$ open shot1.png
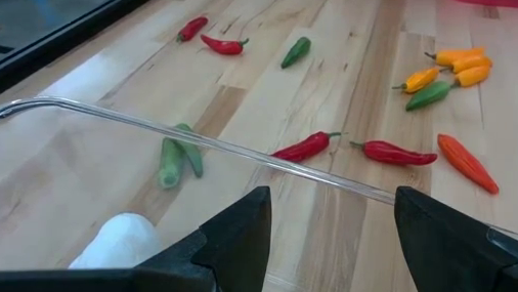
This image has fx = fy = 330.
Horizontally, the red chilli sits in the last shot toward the right.
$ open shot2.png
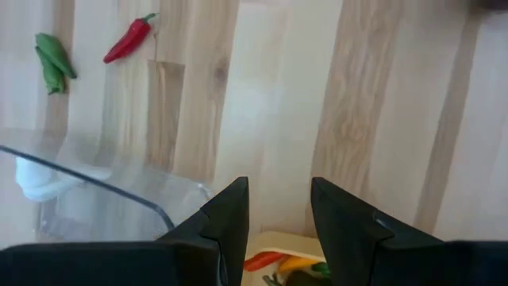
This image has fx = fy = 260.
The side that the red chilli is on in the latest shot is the left.
